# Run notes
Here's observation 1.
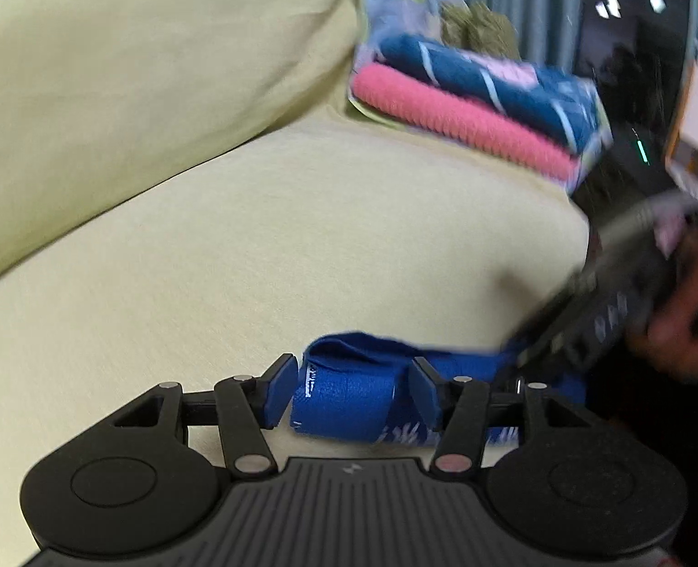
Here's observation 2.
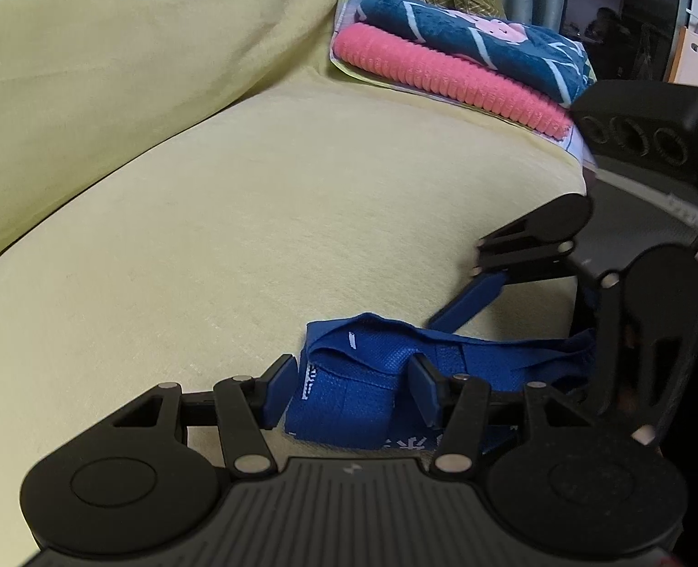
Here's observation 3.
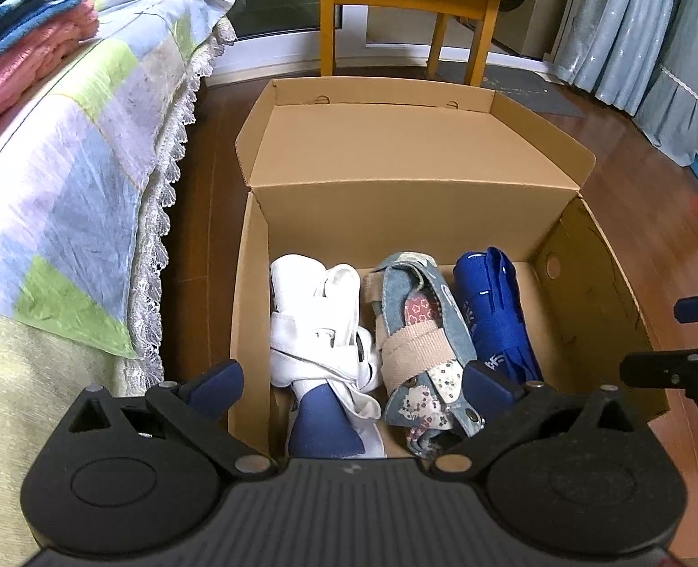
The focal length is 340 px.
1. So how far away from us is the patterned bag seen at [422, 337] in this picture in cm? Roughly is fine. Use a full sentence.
The patterned bag seen at [422, 337] has a depth from the camera of 26 centimetres.
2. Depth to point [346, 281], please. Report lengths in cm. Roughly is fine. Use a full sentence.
The depth of point [346, 281] is 31 centimetres.
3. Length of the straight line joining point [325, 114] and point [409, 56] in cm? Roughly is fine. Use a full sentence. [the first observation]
The 3D distance between point [325, 114] and point [409, 56] comes to 30 centimetres.
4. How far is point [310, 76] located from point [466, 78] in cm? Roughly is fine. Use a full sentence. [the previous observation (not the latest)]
A straight line from point [310, 76] to point [466, 78] would be 44 centimetres long.
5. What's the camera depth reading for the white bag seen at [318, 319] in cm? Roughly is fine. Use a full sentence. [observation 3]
Along the camera's viewing axis, the white bag seen at [318, 319] is 28 centimetres out.
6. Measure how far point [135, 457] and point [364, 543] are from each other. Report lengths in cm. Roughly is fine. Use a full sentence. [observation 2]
Measured point to point, point [135, 457] and point [364, 543] are 5 centimetres apart.
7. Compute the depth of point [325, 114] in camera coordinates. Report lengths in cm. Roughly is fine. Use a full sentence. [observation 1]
Seen from the camera, point [325, 114] lies at a depth of 94 centimetres.
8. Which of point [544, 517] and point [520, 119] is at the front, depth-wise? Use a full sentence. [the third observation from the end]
When point [544, 517] and point [520, 119] are compared by distance to the camera, the closer is point [544, 517].
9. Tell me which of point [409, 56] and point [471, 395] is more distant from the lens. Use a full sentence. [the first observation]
When point [409, 56] and point [471, 395] are compared by camera distance, the farther is point [409, 56].
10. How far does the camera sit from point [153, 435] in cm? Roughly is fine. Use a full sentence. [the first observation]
The camera is separated from point [153, 435] by 7 centimetres.
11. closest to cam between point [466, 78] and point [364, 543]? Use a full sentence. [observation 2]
In the comparison between point [466, 78] and point [364, 543], the closer to the camera is point [364, 543].
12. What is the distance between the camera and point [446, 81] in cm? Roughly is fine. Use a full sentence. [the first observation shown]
The distance from the camera to point [446, 81] is 76 centimetres.
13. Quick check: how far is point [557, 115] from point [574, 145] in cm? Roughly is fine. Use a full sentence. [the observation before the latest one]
The direct distance between point [557, 115] and point [574, 145] works out to 10 centimetres.
